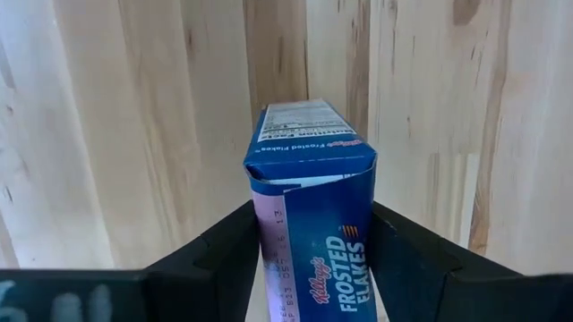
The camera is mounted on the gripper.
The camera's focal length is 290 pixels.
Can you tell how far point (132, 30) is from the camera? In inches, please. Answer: 8.1 inches
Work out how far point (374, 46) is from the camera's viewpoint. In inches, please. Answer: 8.1 inches
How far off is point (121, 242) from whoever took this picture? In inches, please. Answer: 10.0 inches
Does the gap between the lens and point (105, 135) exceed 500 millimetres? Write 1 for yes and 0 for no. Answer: 0
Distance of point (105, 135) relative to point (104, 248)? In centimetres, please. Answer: 10.3 centimetres
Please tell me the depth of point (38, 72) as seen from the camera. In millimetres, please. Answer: 215 millimetres
